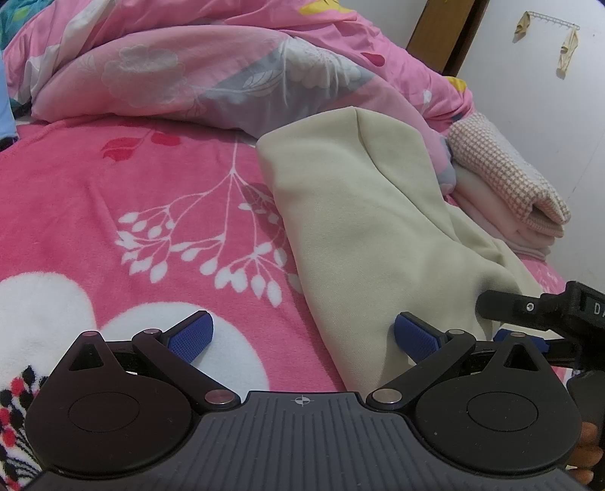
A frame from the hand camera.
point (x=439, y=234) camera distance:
18.3 centimetres
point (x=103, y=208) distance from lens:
18.4 centimetres
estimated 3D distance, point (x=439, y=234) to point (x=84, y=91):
45.4 centimetres
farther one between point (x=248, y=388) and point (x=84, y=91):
point (x=84, y=91)
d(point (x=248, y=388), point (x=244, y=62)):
37.8 centimetres
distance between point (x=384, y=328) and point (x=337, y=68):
36.7 centimetres
